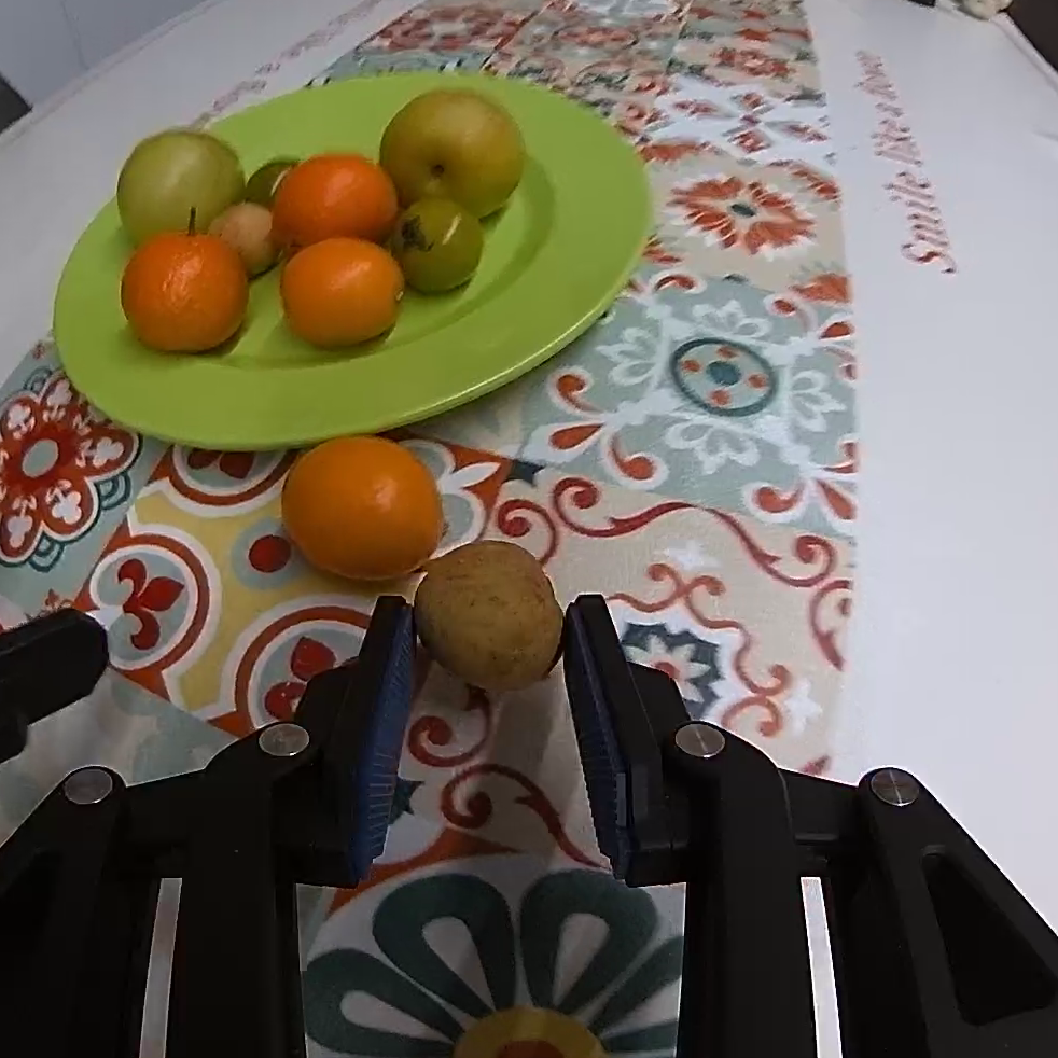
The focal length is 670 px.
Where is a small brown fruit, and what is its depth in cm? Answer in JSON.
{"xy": [490, 627], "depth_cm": 10.6}
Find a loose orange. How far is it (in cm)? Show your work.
Pixel: (359, 506)
Edge pixels: (354, 437), (370, 583)
Apparent size = √((370 - 354)² + (583 - 437)²) = 147 px
Actual size ≈ 3.2 cm
Distance = focal length · actual size / apparent size = 670 · 3.2 / 147 = 14.6 cm
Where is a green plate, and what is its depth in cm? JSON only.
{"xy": [545, 331], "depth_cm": 17.2}
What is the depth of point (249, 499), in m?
0.170
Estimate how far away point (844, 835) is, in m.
0.062
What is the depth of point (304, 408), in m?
0.165
